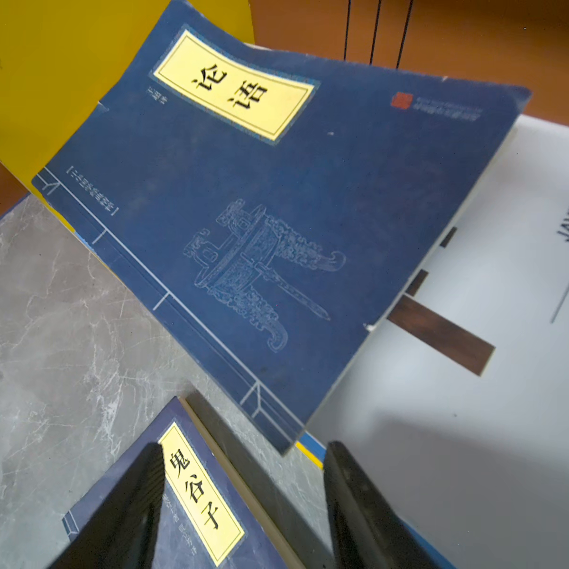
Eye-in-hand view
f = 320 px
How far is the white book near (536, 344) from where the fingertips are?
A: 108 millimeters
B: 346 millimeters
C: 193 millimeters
A
